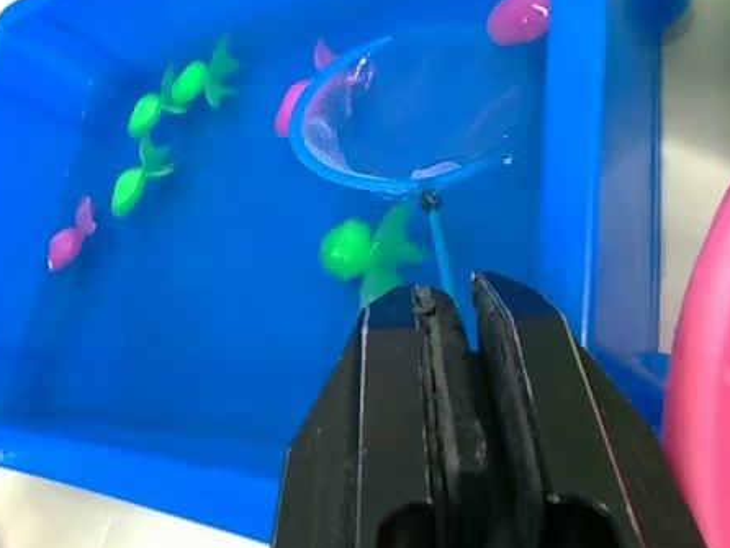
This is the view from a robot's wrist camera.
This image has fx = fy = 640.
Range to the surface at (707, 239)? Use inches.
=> 3.2
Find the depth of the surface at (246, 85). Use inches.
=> 10.8
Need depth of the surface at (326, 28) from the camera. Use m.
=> 0.249
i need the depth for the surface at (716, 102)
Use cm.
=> 16.3
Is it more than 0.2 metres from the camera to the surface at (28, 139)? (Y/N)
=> Y
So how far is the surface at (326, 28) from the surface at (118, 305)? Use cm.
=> 14.7
